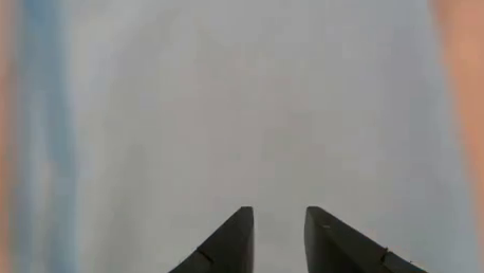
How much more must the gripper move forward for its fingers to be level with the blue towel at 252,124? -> About 5.7 centimeters, forward only.
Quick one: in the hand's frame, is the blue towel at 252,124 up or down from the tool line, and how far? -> You'd move 2.1 centimeters up.
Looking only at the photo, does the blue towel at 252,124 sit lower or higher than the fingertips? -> In the photo, the blue towel at 252,124 appears higher than the fingertips.
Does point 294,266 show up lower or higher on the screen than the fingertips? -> In the photo, point 294,266 appears lower than the fingertips.
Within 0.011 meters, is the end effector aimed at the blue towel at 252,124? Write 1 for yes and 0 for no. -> 0
